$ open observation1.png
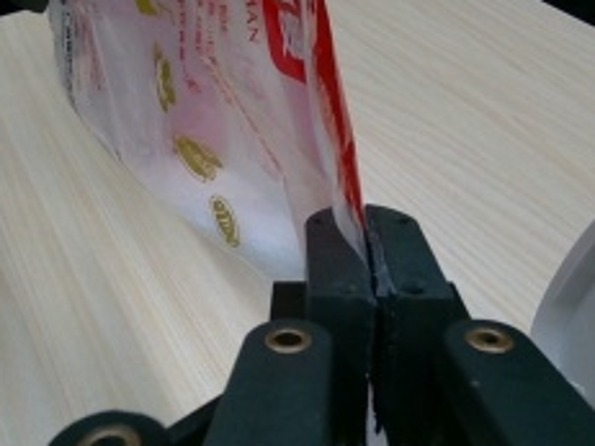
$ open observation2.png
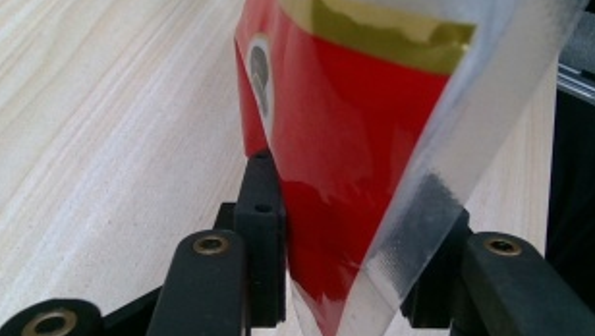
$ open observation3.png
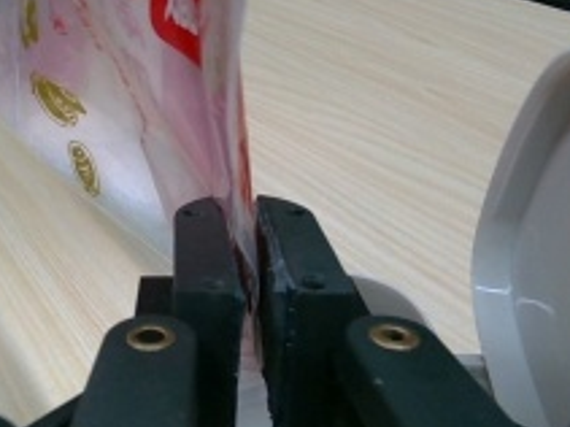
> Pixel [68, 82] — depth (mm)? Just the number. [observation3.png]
155
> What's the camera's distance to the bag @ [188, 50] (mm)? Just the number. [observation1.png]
148
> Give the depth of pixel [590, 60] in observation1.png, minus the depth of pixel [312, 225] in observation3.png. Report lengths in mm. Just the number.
371
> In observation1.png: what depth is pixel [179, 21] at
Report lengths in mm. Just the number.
142
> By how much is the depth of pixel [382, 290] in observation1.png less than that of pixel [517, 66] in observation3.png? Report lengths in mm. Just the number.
368
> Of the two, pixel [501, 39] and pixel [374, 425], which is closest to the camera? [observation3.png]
pixel [374, 425]
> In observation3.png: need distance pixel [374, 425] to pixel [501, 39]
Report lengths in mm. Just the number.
470
